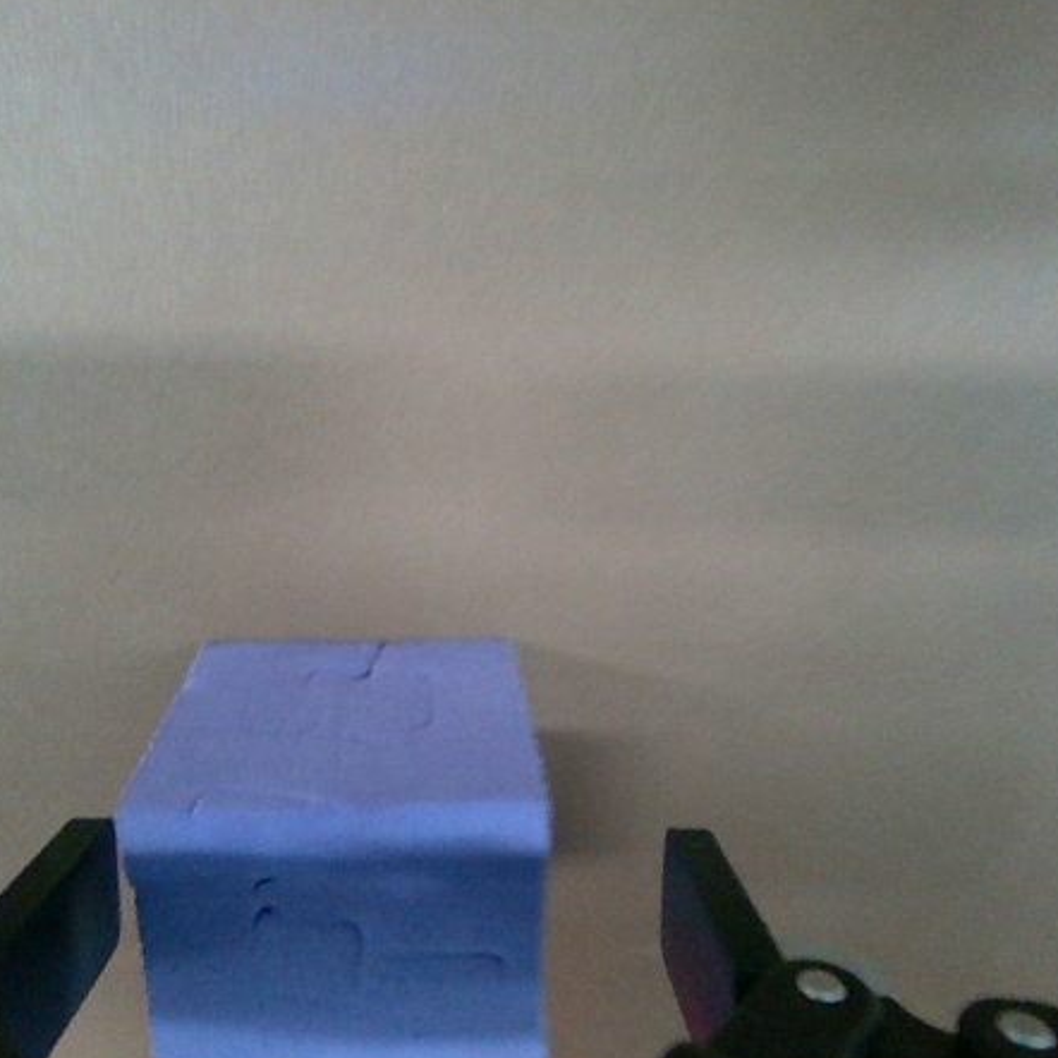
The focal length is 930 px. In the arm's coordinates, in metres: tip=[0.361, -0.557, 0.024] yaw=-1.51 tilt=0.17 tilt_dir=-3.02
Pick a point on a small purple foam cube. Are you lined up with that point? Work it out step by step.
Small purple foam cube: pixel (338, 872)
Where the gripper would land: (392, 873)
Error right in the picture ≈ -0.005 m
Error up in the picture ≈ 0.024 m
Picture right, in the arm's axes = (cos(yaw), sin(yaw)) = (cos(-1.51), sin(-1.51)) = (0.061, -0.998)
Picture up, in the arm's axes = (-sin(yaw), cos(yaw)) = (0.998, 0.061)
Move = error right × picture right + error up × picture up = -0.005 × (0.061, -0.998) + 0.024 × (0.998, 0.061) = (0.024, 0.006) m
New position = tip + move = (0.361, -0.557) + (0.024, 0.006) = (0.385, -0.551) m
Length of the move = √(0.024² + 0.006²) = 0.025 m
Lined up (within 0.02 m)? 0.025 ≥ 0.02, so no
